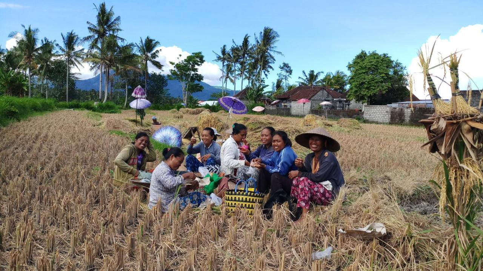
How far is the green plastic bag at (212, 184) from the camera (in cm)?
421.1
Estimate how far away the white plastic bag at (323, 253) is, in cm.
259.2
